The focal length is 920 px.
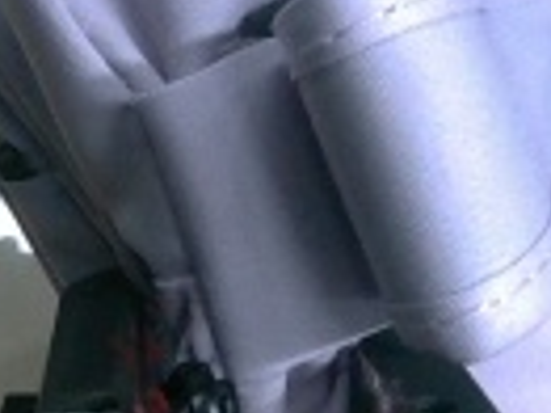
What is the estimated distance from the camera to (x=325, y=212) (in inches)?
3.46

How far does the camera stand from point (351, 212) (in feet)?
0.276

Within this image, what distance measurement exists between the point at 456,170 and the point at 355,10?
0.052 ft

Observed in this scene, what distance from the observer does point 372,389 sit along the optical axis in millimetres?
85

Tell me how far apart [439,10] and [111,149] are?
3.1 cm

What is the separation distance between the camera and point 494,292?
8.3 cm

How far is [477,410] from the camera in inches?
3.14

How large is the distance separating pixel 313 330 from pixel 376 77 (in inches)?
0.97

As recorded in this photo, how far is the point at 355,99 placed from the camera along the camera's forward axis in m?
0.079

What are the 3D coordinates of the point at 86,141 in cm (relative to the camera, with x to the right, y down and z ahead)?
(-1.8, -0.6, 8.6)

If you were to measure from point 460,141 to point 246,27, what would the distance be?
22 millimetres

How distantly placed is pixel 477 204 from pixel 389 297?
11mm

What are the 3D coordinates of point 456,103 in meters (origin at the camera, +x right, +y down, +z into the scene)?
(0.015, -0.008, 0.082)

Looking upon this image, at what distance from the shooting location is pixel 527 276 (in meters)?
0.085

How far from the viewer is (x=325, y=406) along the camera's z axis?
0.092 metres

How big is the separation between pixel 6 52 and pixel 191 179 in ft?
0.074

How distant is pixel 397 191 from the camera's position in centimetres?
8.1

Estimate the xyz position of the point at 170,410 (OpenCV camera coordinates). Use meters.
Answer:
(-0.010, 0.020, 0.086)
